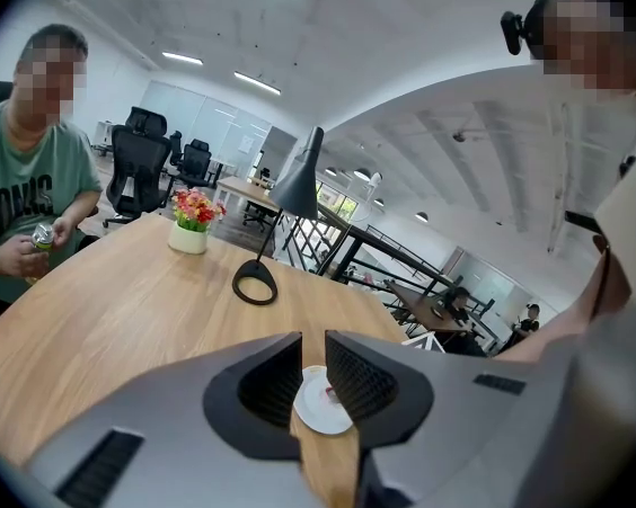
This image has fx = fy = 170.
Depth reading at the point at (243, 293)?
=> 0.45 m
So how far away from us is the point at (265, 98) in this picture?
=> 3.58 m
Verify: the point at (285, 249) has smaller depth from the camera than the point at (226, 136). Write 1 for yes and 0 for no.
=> 1
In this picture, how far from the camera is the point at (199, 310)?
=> 0.33 m
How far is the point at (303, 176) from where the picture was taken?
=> 0.40 m
